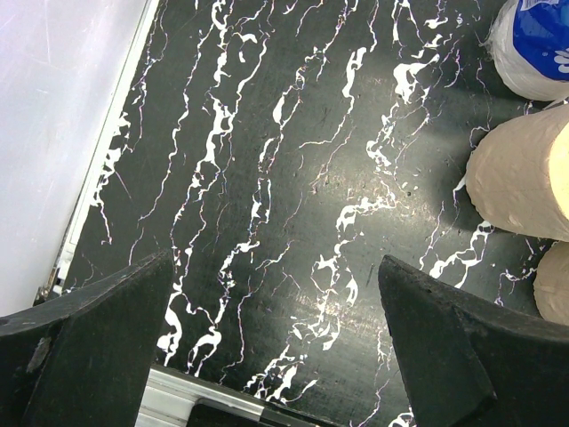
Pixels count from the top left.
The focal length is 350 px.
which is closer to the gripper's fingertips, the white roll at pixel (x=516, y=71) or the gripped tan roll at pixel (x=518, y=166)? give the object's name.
the gripped tan roll

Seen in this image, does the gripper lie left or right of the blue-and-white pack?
left

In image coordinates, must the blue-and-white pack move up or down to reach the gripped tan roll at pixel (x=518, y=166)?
down

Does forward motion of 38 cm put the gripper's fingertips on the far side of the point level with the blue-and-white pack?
yes

